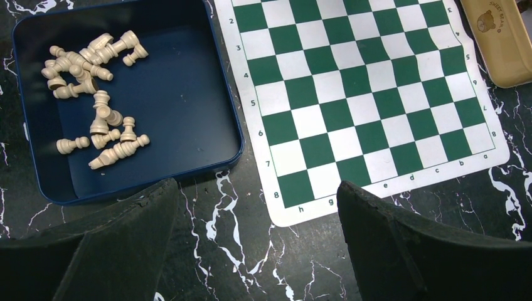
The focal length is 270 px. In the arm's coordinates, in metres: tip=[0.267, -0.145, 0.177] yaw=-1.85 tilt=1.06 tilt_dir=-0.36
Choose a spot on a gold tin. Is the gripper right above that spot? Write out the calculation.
Gold tin: pixel (502, 44)
Where the gripper would land: (239, 193)
Offset right in the picture ≈ 0.336 m
Offset up in the picture ≈ 0.192 m
Picture right, in the arm's axes = (cos(yaw), sin(yaw)) = (cos(-1.85), sin(-1.85)) = (-0.276, -0.961)
Picture up, in the arm's axes = (-sin(yaw), cos(yaw)) = (0.961, -0.276)
Move = offset right × picture right + offset up × picture up = 0.336 × (-0.276, -0.961) + 0.192 × (0.961, -0.276) = (0.092, -0.376) m
New position = tip + move = (0.267, -0.145) + (0.092, -0.376) = (0.359, -0.521) m
Length of the move = √(0.092² + (-0.376)²) = 0.387 m
Lined up (within 0.02 m)? 0.387 ≥ 0.02, so no
